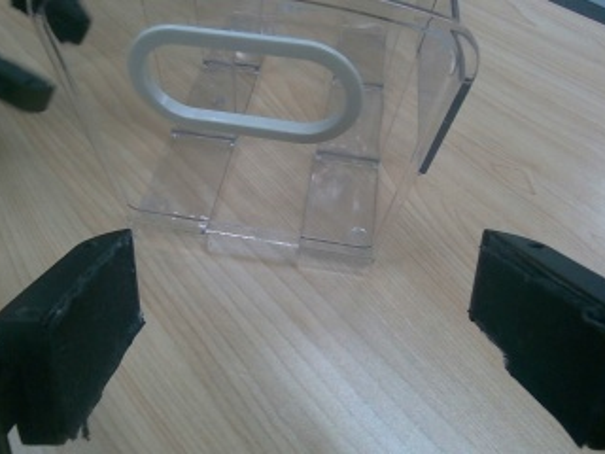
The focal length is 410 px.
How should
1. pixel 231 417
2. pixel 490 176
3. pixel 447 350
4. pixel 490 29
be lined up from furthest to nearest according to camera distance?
pixel 490 29, pixel 490 176, pixel 447 350, pixel 231 417

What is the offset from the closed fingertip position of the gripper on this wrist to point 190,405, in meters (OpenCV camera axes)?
(-0.052, 0.078, 0.076)

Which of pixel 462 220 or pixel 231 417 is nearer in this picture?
pixel 231 417

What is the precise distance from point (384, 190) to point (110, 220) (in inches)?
6.76

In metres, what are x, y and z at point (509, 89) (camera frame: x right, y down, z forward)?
(0.157, -0.105, 0.326)

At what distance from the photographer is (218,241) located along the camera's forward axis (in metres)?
0.238

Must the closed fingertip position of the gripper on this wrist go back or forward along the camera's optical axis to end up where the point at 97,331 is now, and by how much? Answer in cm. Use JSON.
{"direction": "back", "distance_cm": 3.9}

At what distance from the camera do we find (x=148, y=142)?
278 millimetres

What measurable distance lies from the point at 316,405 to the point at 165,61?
11.14 inches

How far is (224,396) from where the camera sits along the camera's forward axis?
0.193 metres

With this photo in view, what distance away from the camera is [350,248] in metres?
0.241

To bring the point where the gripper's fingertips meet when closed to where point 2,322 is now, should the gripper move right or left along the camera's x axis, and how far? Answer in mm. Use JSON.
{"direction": "left", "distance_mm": 43}

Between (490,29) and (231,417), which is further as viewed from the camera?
(490,29)

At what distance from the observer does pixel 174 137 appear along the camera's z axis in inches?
11.10

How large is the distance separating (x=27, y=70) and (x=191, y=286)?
0.138 meters

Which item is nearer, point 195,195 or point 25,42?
point 195,195

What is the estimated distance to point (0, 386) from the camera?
5.8 cm

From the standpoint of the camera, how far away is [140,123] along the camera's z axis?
287mm

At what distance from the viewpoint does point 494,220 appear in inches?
10.19

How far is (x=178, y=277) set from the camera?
224mm

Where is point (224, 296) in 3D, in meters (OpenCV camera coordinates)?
(-0.043, 0.037, 0.220)

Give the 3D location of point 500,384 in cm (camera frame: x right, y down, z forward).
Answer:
(9.4, 7.6, 20.5)

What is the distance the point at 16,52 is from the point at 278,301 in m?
0.315

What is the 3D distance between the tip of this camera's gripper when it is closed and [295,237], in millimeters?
131

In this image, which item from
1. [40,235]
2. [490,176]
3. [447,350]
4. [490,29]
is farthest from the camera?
[490,29]

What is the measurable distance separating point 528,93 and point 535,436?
0.245 meters

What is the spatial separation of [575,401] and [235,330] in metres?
0.162
